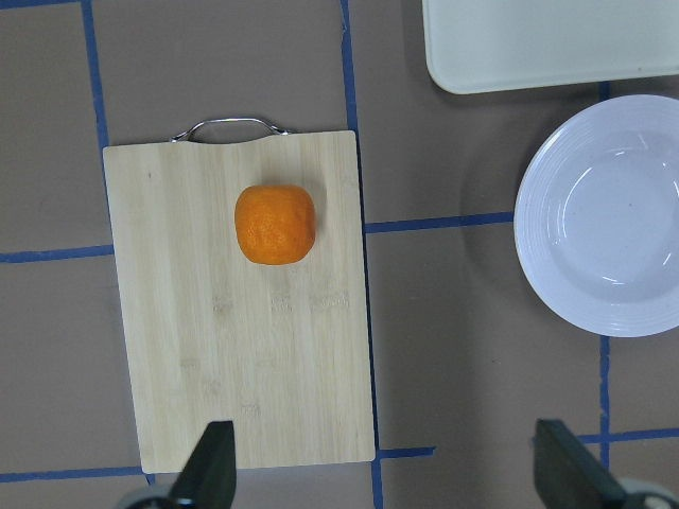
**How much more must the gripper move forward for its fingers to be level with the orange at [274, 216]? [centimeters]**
25.1

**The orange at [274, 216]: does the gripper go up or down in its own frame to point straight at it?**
up

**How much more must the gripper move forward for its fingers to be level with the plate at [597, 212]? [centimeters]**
32.5

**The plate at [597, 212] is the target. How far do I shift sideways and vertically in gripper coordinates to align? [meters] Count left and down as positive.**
-0.232, -0.064

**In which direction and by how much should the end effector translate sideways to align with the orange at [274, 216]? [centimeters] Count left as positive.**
7.0

